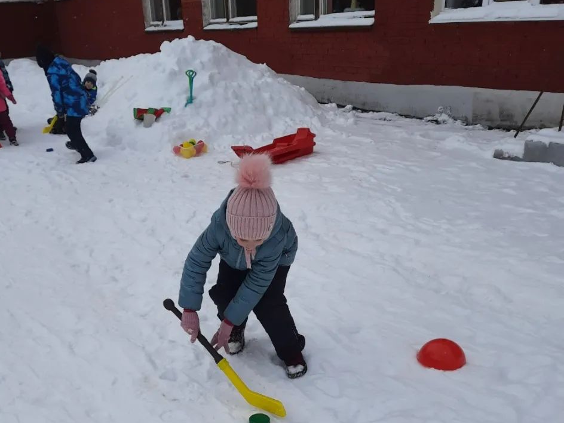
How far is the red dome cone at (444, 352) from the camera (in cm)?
285.9
